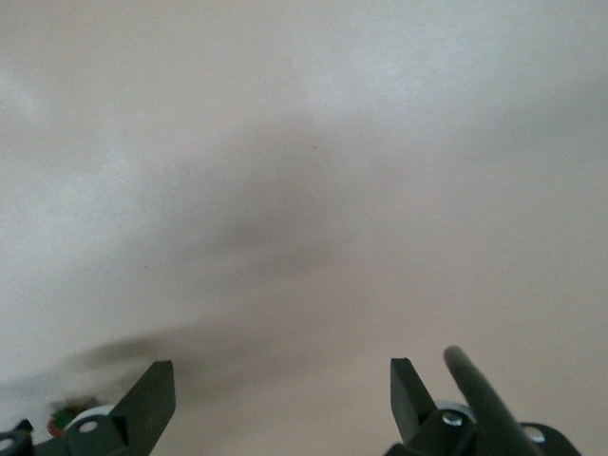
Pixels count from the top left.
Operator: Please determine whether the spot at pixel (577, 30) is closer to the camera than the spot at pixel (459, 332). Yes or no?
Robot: Yes.
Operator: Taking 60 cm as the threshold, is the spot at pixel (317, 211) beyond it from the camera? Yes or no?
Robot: No.
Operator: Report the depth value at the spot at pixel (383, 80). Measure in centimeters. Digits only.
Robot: 35.5
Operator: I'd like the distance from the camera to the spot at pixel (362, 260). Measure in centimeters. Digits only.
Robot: 41.7
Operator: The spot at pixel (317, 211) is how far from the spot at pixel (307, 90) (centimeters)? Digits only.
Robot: 12.5
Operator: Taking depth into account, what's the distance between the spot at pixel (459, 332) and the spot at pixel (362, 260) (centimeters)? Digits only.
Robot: 14.9
